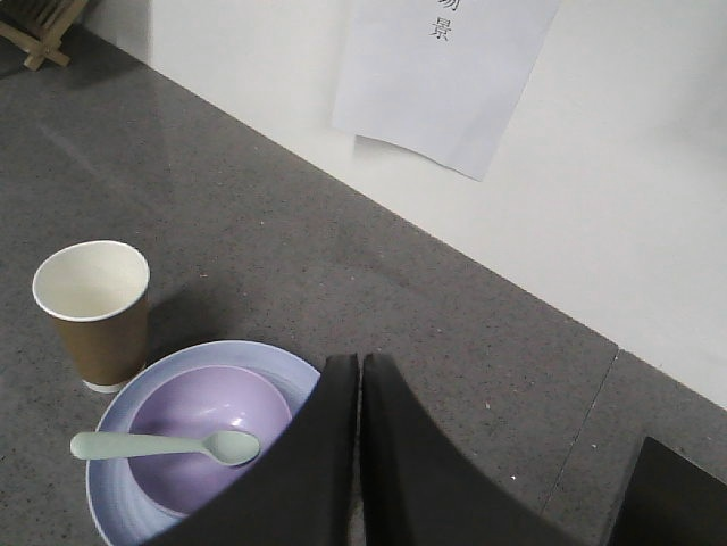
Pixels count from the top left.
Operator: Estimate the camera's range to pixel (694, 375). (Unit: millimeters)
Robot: It's 638 millimeters away.
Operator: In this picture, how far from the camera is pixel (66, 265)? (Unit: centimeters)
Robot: Pixel (66, 265) sits about 46.9 centimeters away.
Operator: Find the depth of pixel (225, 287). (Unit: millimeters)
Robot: The depth is 632 millimeters.
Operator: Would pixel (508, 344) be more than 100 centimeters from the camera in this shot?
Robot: no
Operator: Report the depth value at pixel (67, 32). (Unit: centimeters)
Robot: Its depth is about 97.6 centimeters.
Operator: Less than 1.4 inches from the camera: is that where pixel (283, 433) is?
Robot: no
